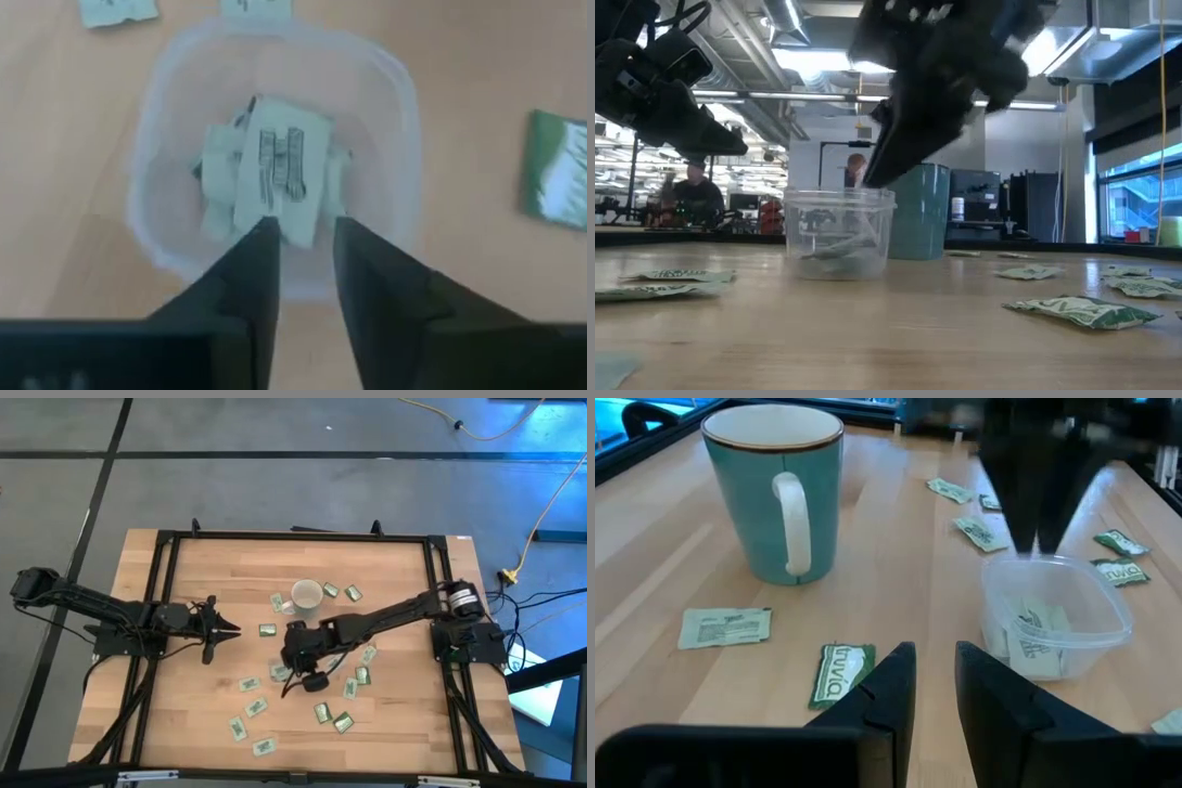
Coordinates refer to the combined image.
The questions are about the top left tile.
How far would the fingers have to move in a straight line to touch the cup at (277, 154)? 6.7 cm.
